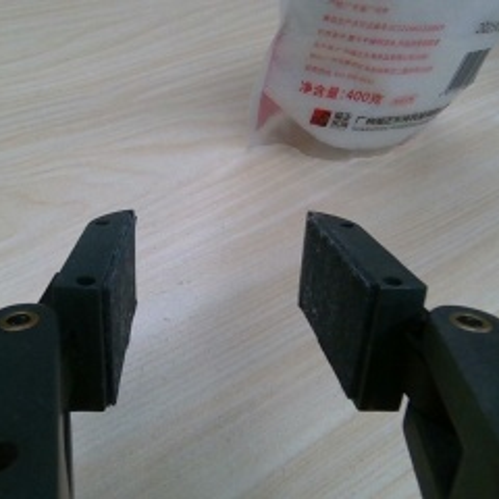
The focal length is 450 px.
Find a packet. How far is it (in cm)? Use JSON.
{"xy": [373, 59], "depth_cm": 18.6}
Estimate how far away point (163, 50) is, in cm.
27.7
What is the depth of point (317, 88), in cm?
20.0
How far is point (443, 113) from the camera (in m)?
0.266
